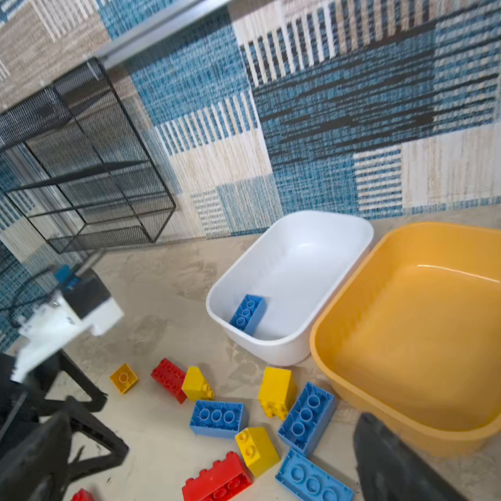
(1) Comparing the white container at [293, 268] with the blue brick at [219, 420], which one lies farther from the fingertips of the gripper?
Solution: The white container
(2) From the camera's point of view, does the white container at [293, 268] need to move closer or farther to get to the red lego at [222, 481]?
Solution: Closer
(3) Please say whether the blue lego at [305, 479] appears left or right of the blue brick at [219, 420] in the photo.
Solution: Right
